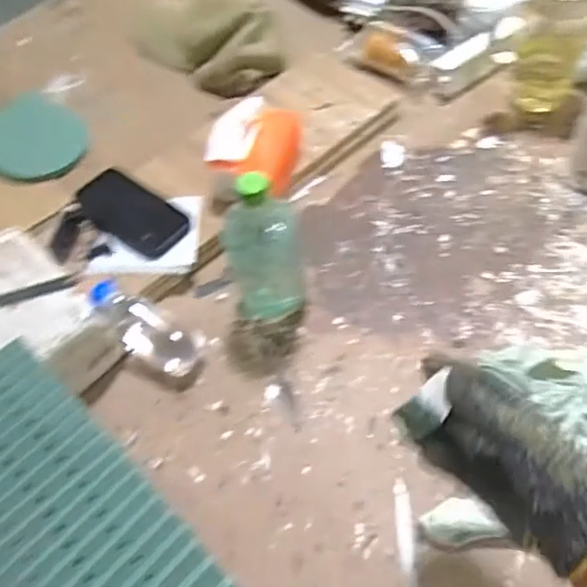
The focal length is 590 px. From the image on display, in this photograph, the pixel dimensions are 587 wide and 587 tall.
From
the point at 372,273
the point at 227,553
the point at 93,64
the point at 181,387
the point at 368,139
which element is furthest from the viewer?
the point at 93,64

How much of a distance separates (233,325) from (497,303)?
0.32 meters

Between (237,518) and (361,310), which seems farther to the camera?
(361,310)

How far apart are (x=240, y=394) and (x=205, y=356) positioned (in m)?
0.06

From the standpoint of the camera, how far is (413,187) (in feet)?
2.69

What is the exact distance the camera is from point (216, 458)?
62.9cm

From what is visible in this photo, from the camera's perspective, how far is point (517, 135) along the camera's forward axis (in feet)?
2.81

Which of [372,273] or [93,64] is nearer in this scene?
[372,273]

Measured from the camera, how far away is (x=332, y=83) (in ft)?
3.03

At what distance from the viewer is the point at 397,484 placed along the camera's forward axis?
0.59m

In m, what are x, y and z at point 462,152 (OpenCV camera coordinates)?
(0.244, -0.203, 0.851)

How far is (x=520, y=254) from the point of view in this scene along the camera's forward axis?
736 mm

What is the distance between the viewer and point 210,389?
26.57 inches

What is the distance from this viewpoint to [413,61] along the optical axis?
0.93 meters

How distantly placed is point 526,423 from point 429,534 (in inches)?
8.23

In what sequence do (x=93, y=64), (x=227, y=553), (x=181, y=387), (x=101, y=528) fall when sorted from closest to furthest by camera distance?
(x=101, y=528) → (x=227, y=553) → (x=181, y=387) → (x=93, y=64)

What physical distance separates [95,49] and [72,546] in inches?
33.58

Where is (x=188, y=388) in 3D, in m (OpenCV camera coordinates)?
(-0.120, 0.109, 0.675)

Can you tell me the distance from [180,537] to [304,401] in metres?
0.23

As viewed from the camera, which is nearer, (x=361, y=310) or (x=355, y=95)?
(x=361, y=310)

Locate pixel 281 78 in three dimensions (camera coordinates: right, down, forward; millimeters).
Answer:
(-18, -338, 926)

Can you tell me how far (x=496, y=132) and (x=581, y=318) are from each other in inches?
12.96

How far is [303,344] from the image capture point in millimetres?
694
